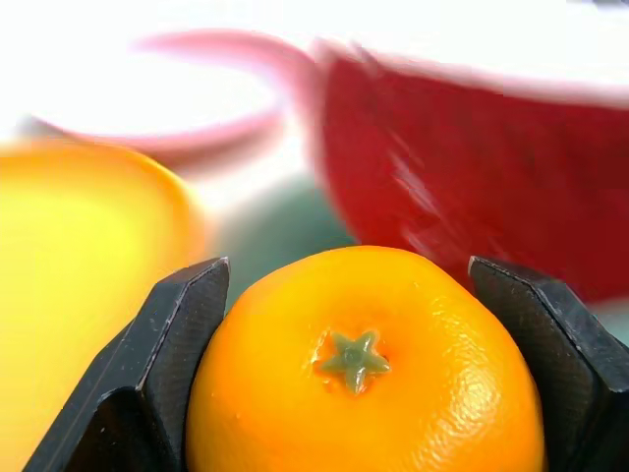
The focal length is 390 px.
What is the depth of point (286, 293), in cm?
7.9
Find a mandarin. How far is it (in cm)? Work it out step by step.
Position in the image: (364, 368)
Opposite edges: (202, 358), (522, 358)
Apparent size = 522 - 202 = 320 px
Physical size ≈ 5.9 cm
Distance = focal length * physical size / apparent size = 390 * 5.9 / 320 = 7.2 cm
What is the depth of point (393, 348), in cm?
7.0
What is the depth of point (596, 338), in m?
0.061
